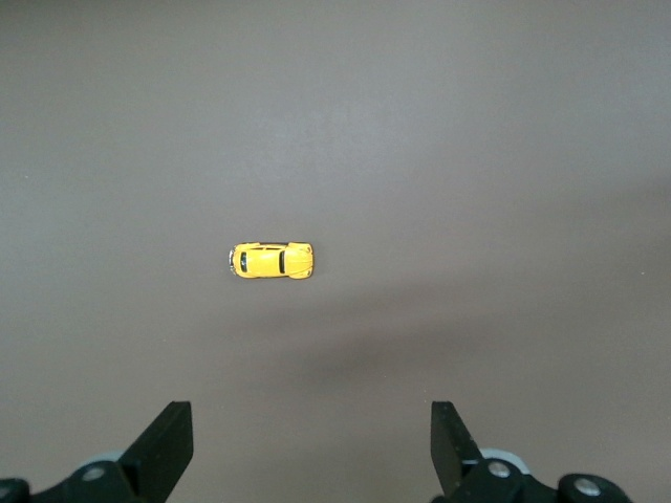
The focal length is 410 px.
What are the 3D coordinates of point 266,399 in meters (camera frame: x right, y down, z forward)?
(-0.103, 0.205, 0.578)

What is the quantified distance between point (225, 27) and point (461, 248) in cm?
41.9

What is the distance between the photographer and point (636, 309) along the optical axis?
562mm

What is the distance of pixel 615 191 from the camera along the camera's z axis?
540 millimetres

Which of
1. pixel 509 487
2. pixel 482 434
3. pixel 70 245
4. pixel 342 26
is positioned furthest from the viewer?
pixel 482 434

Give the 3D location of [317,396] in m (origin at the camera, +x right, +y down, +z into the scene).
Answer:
(-0.031, 0.200, 0.578)

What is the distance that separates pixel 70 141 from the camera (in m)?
0.528

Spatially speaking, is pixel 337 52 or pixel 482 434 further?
pixel 482 434

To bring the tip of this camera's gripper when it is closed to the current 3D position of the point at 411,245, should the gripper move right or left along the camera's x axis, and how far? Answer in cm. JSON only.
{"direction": "right", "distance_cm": 10.8}

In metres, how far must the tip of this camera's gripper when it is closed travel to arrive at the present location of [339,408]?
0.444

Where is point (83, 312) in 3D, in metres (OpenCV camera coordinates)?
(-0.354, 0.079, 0.559)

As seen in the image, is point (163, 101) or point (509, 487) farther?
point (163, 101)

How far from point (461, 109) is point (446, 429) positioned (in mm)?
483

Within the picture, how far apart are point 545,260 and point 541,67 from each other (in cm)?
25.2

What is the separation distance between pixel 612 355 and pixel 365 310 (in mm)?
358

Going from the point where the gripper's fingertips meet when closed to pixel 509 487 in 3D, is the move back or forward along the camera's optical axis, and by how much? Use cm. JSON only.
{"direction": "back", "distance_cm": 6.8}

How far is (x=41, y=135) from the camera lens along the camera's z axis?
1.728 ft

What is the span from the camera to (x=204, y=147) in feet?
1.740

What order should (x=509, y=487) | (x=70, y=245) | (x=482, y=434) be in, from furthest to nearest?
(x=482, y=434)
(x=70, y=245)
(x=509, y=487)

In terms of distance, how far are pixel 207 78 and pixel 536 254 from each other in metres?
0.494

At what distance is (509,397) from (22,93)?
773 millimetres

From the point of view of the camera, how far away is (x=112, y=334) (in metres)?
0.564

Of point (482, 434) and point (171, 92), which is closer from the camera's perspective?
point (171, 92)

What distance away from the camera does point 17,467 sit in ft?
1.936

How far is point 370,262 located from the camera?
0.552 meters

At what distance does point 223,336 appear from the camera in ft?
1.856

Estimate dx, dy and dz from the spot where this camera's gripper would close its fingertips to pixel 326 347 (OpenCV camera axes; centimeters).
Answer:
(-0.7, 6.5, 40.4)
